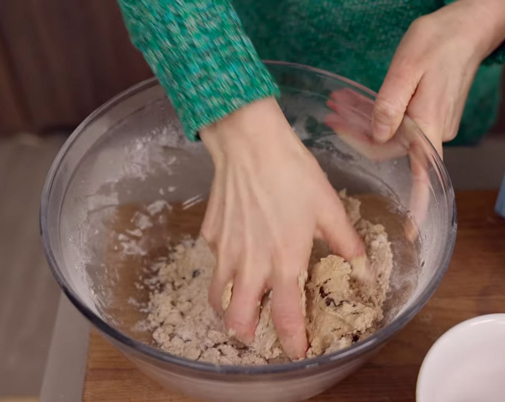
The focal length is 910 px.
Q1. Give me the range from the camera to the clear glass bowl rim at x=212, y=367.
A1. Around 591 mm

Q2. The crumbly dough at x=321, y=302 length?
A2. Around 190 mm

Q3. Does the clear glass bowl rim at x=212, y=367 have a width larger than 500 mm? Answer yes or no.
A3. No

